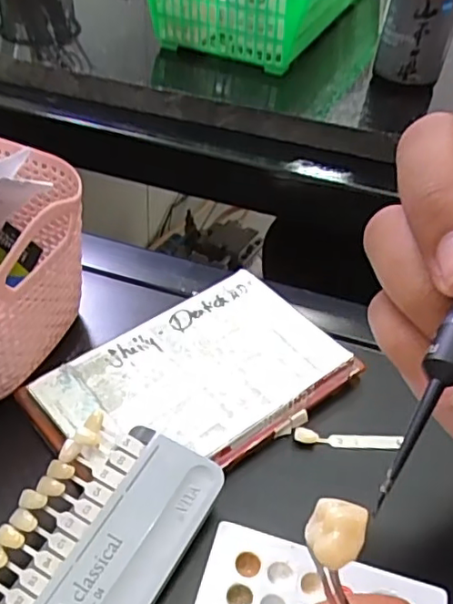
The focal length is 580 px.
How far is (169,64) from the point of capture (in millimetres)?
444

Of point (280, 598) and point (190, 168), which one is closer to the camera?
point (280, 598)

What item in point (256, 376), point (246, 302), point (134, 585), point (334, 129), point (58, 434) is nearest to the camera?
point (134, 585)

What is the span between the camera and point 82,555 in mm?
214

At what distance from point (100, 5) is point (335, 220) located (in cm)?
71.5

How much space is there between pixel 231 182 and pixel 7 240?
0.140m

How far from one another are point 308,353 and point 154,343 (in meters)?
0.080

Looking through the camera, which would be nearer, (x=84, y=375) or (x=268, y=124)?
(x=84, y=375)

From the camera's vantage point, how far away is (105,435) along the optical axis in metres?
0.252

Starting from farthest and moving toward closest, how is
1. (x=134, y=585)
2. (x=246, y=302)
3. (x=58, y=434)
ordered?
(x=246, y=302) > (x=58, y=434) > (x=134, y=585)

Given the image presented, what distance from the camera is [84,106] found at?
16.12 inches

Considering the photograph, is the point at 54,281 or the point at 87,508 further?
the point at 54,281

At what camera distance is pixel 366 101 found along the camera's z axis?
1.308ft

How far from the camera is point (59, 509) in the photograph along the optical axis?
0.227 metres

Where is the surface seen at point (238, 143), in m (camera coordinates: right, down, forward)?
(0.007, -0.100, 0.395)

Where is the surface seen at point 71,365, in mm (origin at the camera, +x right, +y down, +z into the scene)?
(-77, 32, 284)

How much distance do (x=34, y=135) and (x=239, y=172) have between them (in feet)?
0.473

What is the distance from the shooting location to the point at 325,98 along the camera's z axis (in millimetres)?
398

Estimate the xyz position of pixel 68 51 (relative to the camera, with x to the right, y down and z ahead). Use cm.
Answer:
(-17.5, -27.1, 67.3)

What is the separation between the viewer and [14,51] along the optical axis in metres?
0.651

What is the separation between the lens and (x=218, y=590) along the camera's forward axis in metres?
0.214

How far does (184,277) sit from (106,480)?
15.5 centimetres
